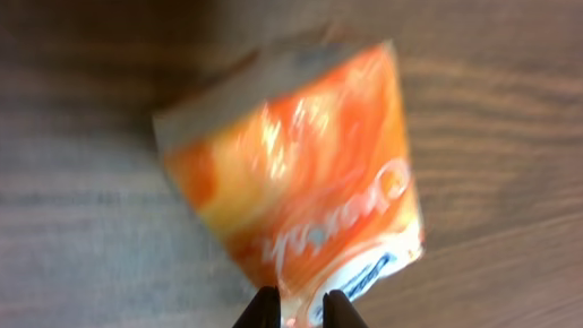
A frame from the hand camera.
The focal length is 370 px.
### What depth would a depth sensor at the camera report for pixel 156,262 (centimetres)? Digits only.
11.1

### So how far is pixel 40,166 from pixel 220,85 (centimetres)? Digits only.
4.5

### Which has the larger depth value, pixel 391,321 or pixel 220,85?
pixel 391,321

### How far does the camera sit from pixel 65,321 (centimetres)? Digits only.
11.0

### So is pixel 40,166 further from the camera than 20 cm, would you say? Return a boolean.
false

